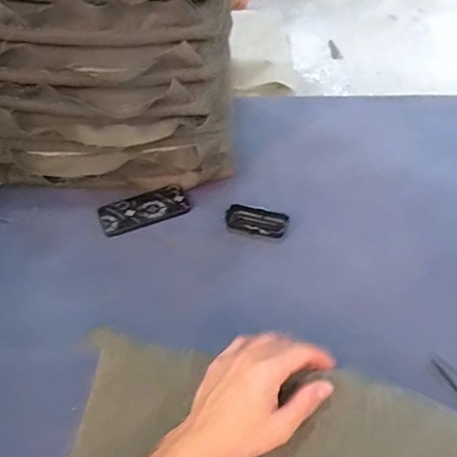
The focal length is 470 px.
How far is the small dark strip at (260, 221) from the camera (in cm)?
82.3
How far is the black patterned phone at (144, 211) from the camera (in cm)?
87.2
